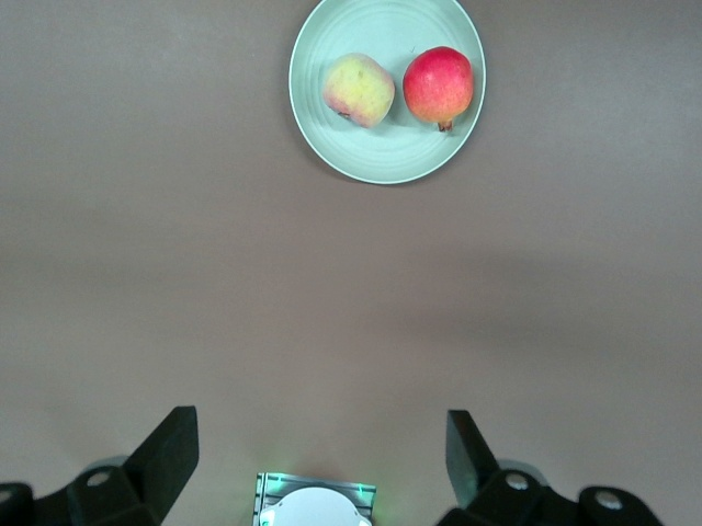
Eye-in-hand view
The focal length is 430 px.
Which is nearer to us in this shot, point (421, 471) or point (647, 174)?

Should be point (647, 174).

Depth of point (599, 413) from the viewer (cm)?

Maybe 64.6 cm.

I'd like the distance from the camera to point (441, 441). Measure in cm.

It's roughly 66.4 cm from the lens.

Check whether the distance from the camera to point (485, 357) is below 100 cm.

Yes

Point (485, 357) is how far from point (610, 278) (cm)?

It's about 20.3 cm.

